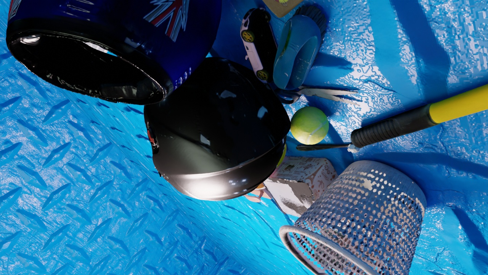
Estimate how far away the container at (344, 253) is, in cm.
90.2
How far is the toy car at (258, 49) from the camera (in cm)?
53.4
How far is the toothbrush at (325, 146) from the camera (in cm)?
67.6
